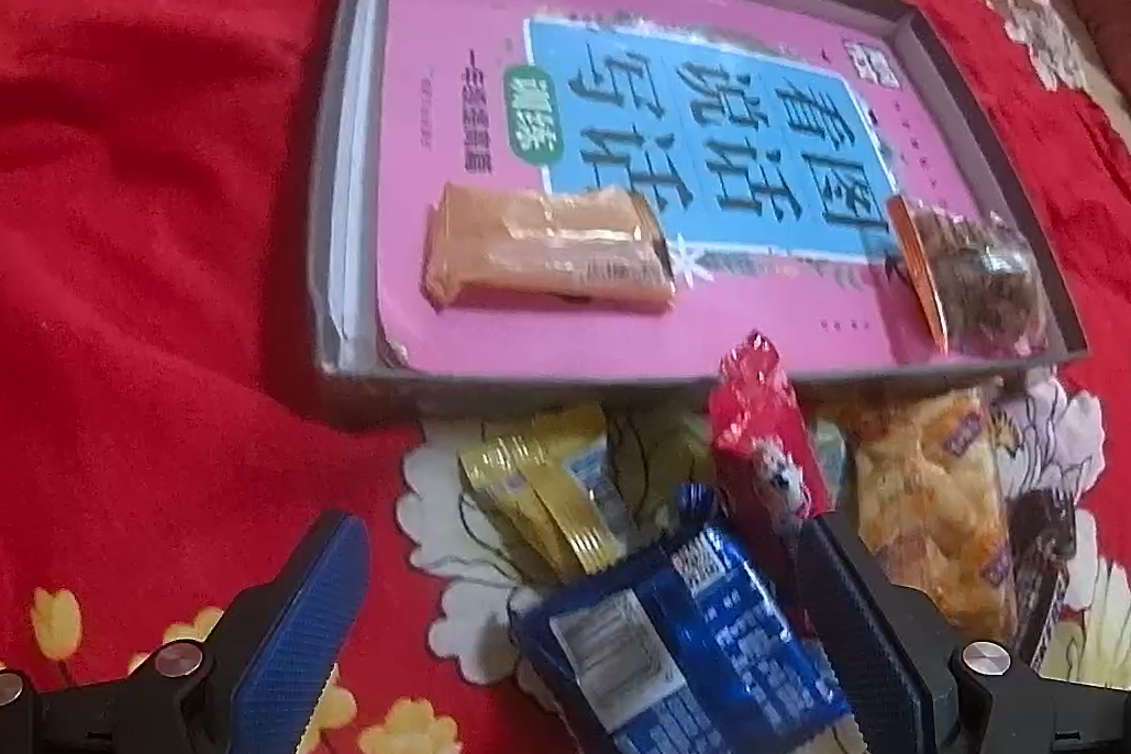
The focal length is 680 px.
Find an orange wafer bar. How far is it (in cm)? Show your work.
Location: (547, 253)
Edge pixels: (426, 244), (664, 249)
Size in the image = √((664 - 426)² + (249 - 244)²) = 238 px
Actual size ≈ 7.1 cm
Depth = focal length · actual size / size in the image = 680 · 7.1 / 238 = 20.3 cm
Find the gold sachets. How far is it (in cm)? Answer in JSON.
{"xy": [544, 481], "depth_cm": 17.2}
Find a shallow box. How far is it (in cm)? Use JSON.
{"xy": [885, 119], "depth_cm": 31.0}
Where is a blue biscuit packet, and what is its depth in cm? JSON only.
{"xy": [691, 669], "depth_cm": 14.0}
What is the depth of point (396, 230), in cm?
19.8
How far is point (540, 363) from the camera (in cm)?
19.5
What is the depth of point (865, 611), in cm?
8.5
